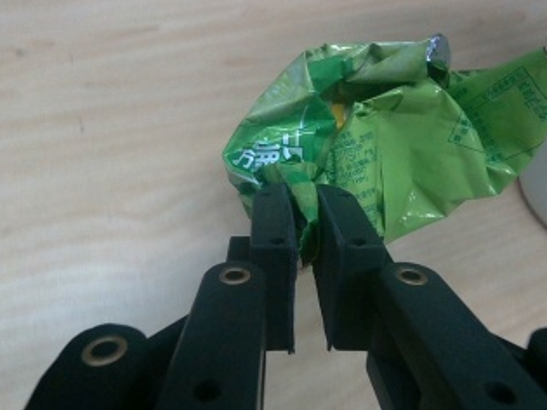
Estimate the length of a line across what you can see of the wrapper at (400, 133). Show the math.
True size ≈ 6.2 cm
Endpoints: (387, 42), (415, 228)
Size in pixels = √((415 - 387)² + (228 - 42)²) = 188 px
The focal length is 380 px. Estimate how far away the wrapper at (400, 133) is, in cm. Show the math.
Distance = focal length × true size / size in pixels = 380 × 6.2 / 188 = 12.5 cm
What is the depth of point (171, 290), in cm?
16.6
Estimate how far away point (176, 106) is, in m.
0.229
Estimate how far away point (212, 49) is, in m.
0.262
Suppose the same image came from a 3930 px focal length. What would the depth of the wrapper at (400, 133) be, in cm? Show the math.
Distance = focal length × true size / size in pixels = 3930 × 6.2 / 188 = 129.6 cm
